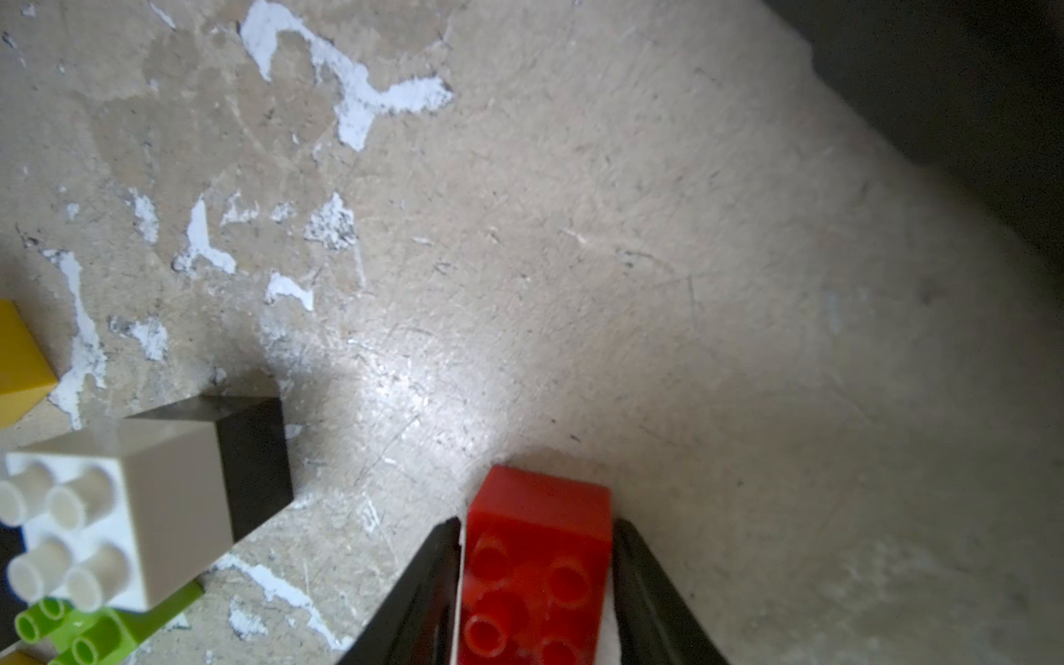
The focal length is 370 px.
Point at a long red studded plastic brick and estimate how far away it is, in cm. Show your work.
Pixel: (541, 520)
Endpoints: (465, 564), (606, 574)
Size in the image = √((606 - 465)² + (574 - 564)²) = 141 px
Real size ≈ 3.0 cm
Distance = focal length × real size / size in the image = 370 × 3.0 / 141 = 7.9 cm
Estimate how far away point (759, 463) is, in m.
0.088
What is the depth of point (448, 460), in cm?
10.3
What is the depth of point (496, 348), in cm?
9.6
